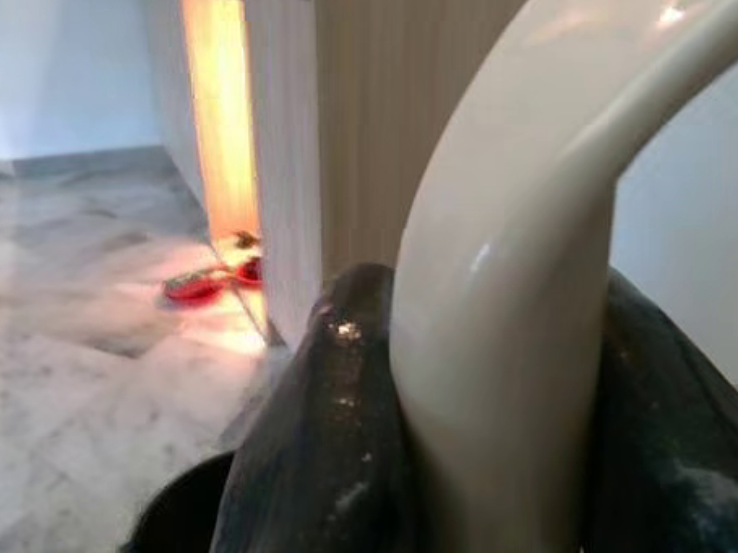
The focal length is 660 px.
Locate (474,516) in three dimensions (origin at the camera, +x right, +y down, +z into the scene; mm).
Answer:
(11, 24, 65)

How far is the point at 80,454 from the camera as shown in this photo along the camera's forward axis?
1.158 metres

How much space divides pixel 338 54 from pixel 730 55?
33.82 inches

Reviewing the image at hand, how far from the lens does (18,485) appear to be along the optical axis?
3.590 feet

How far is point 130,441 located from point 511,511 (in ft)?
4.056

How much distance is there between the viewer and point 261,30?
3.599ft

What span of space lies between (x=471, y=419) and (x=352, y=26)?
2.896ft

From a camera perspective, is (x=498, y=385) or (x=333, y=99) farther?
(x=333, y=99)

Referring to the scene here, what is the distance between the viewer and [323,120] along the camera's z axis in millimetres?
912

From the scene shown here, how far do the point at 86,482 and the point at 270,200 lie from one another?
0.578m

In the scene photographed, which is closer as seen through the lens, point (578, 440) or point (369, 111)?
point (578, 440)

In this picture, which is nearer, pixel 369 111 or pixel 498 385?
pixel 498 385

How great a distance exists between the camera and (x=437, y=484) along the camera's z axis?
0.207 feet

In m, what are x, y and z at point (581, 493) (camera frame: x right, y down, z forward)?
(0.022, 0.023, 0.067)

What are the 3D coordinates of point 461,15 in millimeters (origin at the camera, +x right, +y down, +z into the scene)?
(129, -362, 917)

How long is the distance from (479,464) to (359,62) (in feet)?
2.912

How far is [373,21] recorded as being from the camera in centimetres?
87.9

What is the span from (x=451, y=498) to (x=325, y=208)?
3.004 feet

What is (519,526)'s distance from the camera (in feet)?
0.214

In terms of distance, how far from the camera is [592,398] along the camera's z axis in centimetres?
6.3

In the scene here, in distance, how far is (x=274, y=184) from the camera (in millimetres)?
1185
